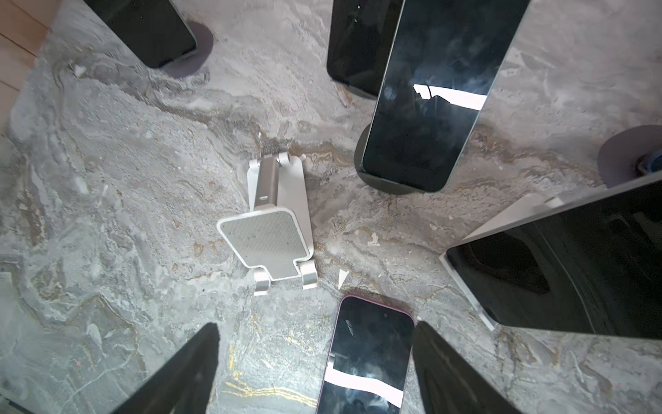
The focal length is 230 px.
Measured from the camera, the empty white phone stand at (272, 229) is 0.192 meters away.
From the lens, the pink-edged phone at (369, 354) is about 0.214 meters away.
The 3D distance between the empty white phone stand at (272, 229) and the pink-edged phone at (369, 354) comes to 0.142 meters.
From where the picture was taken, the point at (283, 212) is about 0.179 meters away.
